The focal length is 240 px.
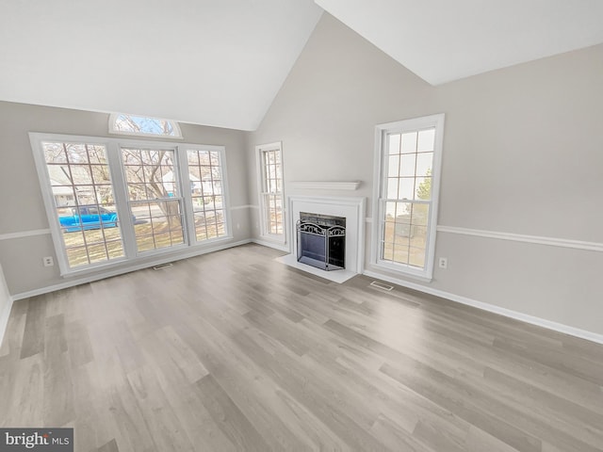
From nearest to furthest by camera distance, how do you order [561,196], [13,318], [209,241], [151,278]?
[561,196], [13,318], [151,278], [209,241]

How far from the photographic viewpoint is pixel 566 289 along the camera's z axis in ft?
7.05

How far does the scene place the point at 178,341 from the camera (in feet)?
7.18

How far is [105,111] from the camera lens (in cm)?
306

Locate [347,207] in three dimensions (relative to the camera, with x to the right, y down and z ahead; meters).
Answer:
(0.69, -0.28, 3.54)

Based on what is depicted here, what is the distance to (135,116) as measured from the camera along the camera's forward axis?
334 centimetres

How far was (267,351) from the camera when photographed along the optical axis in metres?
2.04

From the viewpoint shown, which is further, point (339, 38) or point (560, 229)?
point (339, 38)

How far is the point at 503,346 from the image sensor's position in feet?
6.70

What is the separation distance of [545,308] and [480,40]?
8.02 ft

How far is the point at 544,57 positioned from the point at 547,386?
8.48 feet

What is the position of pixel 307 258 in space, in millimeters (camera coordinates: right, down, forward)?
(107, 568, 4125)

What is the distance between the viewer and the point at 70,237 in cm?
337

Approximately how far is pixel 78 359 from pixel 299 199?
327 centimetres

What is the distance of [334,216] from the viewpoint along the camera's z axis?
12.2ft

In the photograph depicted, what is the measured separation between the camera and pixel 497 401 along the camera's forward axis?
1.55 m

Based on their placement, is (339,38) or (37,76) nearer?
(37,76)

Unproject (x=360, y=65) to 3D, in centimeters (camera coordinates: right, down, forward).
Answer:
(76, -207, 304)

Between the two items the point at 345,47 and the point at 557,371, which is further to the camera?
the point at 345,47

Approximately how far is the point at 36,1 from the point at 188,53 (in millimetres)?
1215

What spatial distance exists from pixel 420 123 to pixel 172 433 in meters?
3.45

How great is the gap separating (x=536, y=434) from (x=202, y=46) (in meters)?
4.33

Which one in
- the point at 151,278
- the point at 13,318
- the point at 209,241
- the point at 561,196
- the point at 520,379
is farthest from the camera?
the point at 209,241
